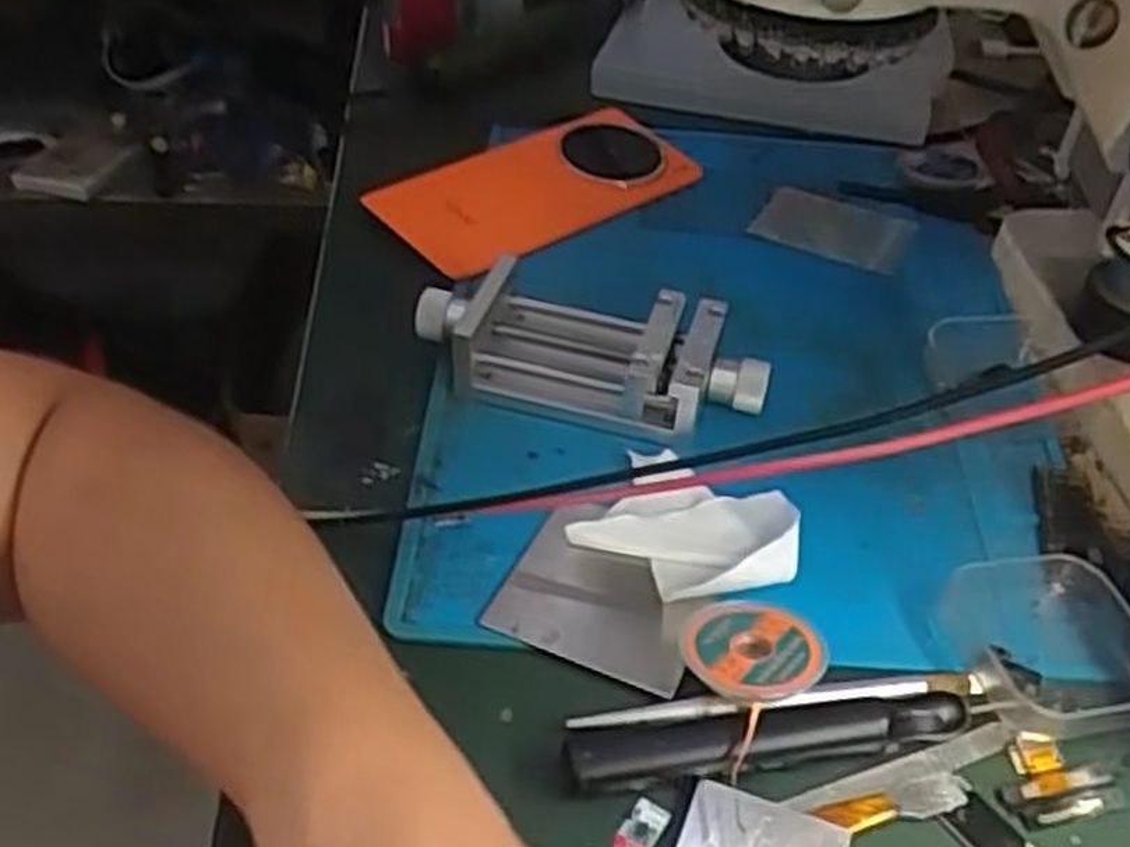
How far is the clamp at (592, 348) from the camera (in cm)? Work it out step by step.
Edge pixels: (416, 310), (769, 383)
Physical size across the view ≈ 14.2 cm
Size in pixels = √((769 − 416)² + (383 − 310)²) = 360 px
Focal length ≈ 1110 px
Depth = focal length × physical size ÷ size in pixels = 1110 × 14.2 ÷ 360 = 43.8 cm
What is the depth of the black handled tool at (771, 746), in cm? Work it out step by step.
Edge pixels: (563, 763), (966, 719)
Physical size across the view ≈ 12.1 cm
Size in pixels = √((966 − 563)² + (763 − 719)²) = 405 px
Depth = focal length × physical size ÷ size in pixels = 1110 × 12.1 ÷ 405 = 33.2 cm
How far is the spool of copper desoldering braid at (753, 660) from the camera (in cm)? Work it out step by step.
Edge pixels: (681, 654), (827, 654)
Physical size across the view ≈ 4.6 cm
Size in pixels = 827 − 681 = 146 px
Depth = focal length × physical size ÷ size in pixels = 1110 × 4.6 ÷ 146 = 35.0 cm
